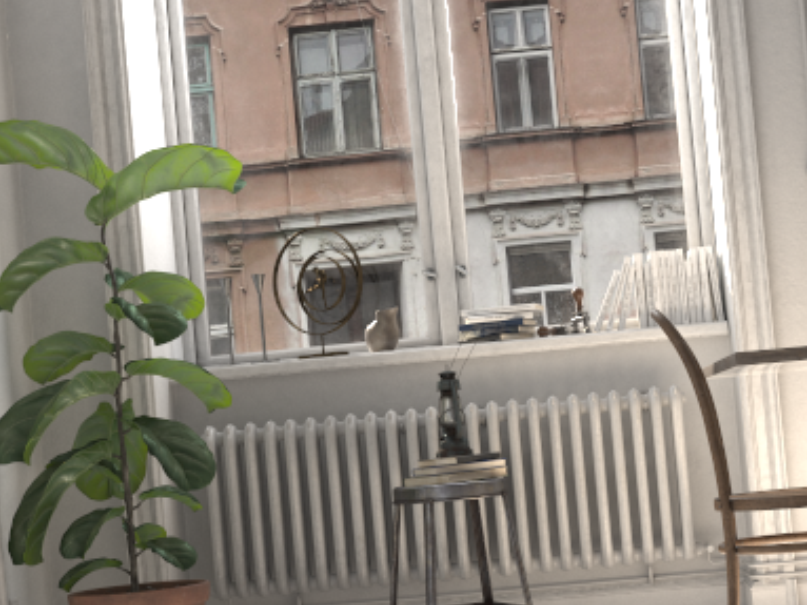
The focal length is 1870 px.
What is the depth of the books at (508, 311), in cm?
603.6
